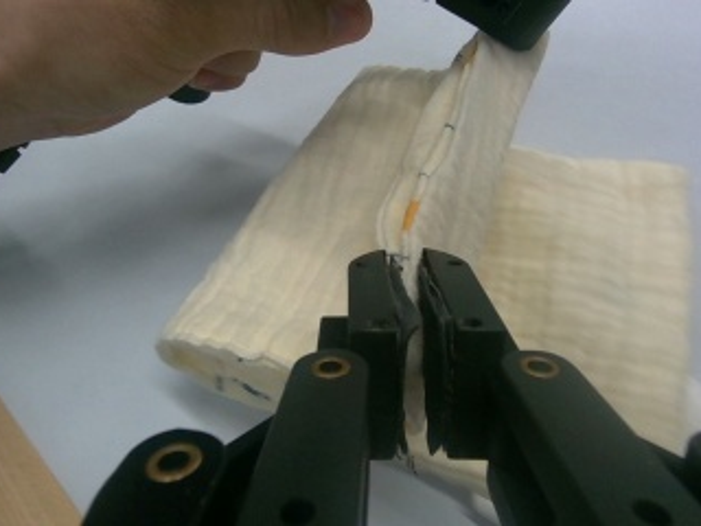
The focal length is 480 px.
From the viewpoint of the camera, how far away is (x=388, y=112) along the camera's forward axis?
7.47 inches

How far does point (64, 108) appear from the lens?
0.547 feet

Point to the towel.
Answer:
(338, 231)

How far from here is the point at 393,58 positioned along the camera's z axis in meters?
0.285

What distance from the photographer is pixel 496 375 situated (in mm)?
70

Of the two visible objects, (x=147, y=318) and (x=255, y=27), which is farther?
(x=147, y=318)

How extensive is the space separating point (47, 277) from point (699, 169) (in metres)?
0.293

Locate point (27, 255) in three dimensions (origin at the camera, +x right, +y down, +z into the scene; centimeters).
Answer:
(-16.0, -0.4, 23.8)

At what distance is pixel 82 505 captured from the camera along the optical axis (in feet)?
0.528

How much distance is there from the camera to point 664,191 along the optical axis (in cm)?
18.6

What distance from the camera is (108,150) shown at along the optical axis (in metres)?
0.282

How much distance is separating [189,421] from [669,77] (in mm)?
267

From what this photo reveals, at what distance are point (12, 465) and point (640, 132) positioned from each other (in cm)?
29.0

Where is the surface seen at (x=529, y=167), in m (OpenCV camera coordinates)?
(0.076, -0.041, 0.201)

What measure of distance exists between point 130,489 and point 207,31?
0.137 m

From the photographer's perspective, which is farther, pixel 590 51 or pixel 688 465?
pixel 590 51

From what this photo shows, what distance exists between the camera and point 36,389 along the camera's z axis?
0.191 m

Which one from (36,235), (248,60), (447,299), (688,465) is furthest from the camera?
(36,235)
